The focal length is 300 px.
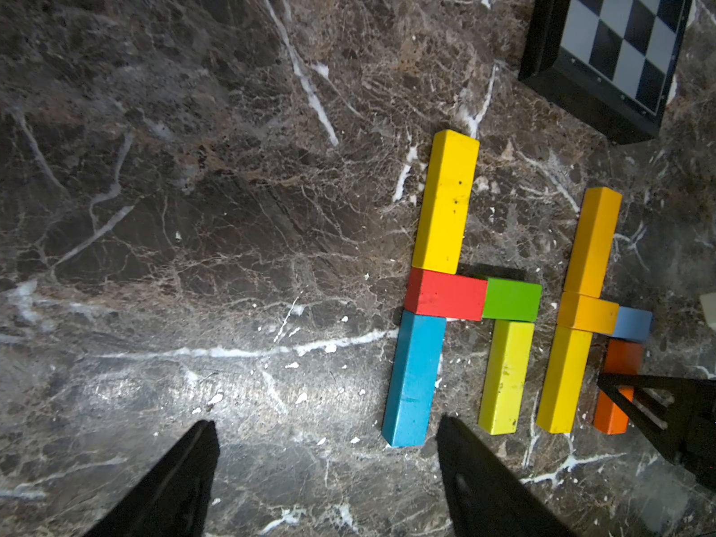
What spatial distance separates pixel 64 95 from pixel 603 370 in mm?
481

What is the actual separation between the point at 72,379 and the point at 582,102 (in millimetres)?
389

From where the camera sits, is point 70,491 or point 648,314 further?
point 648,314

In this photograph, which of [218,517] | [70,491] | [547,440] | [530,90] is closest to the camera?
[70,491]

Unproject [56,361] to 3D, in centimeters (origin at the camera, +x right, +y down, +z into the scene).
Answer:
(-15.3, 4.4, 13.6)

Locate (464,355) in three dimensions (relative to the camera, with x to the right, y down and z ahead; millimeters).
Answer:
(84, 66, 259)

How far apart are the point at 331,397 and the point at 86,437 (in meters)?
0.140

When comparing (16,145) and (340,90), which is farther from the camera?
(340,90)

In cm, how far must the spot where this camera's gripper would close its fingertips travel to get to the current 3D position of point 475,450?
4.3

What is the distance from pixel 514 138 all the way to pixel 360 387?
219mm

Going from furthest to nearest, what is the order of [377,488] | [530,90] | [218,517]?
[530,90]
[377,488]
[218,517]

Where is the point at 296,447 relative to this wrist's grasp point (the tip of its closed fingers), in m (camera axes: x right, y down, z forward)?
(-0.031, 0.064, 0.105)

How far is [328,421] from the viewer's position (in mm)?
209

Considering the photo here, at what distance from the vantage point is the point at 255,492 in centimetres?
19.1

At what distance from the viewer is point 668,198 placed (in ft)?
1.193

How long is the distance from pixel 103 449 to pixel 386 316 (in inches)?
7.20

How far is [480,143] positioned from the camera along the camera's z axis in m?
0.241

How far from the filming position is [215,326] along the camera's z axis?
0.554ft

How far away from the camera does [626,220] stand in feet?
1.098

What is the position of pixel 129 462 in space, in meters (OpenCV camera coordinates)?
(-0.128, 0.102, 0.157)

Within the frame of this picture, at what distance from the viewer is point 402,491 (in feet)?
0.806

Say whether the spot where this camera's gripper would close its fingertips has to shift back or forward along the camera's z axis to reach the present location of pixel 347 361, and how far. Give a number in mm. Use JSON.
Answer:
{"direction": "forward", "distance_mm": 115}

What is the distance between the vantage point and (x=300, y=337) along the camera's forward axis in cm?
19.4

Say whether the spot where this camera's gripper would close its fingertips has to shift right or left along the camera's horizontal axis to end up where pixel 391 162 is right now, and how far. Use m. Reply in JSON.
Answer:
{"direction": "right", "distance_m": 0.033}

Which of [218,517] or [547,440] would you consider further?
[547,440]

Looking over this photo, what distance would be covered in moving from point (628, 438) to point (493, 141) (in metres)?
0.365

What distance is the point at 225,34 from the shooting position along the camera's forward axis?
0.154m
